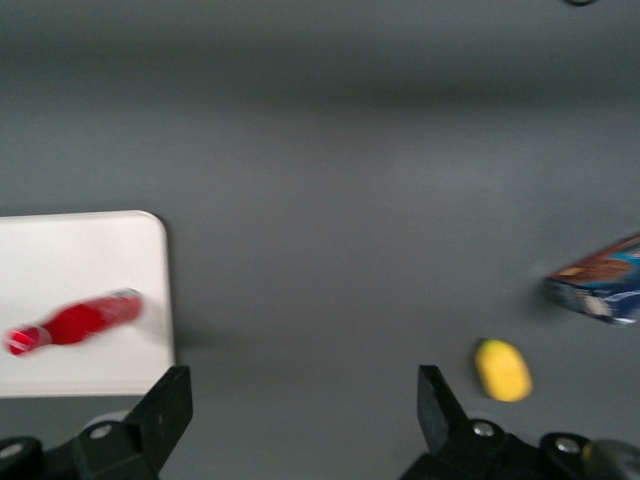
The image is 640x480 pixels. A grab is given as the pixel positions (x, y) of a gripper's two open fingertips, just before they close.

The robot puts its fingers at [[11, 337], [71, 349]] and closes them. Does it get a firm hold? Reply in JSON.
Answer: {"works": true}

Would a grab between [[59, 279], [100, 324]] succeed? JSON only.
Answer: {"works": false, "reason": "misses"}

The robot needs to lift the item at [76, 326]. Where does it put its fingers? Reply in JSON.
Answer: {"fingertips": [[29, 306], [69, 351]]}

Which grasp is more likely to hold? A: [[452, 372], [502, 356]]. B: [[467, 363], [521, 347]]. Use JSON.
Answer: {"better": "B", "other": "finger_hits_object"}

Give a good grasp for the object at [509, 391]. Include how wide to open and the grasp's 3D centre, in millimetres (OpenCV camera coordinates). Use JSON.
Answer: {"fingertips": [[473, 374], [522, 359]], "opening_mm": 68, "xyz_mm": [234, 172, 518]}

